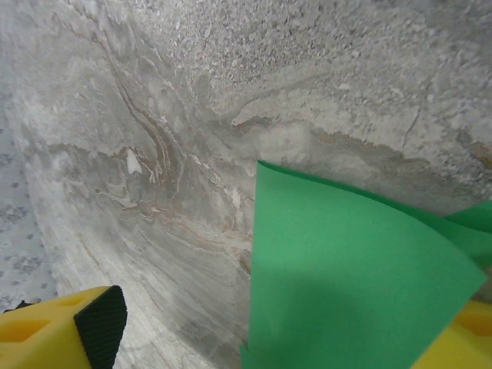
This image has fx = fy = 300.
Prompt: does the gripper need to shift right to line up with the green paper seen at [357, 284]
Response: yes

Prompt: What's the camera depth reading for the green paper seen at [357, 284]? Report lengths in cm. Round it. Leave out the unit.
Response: 9

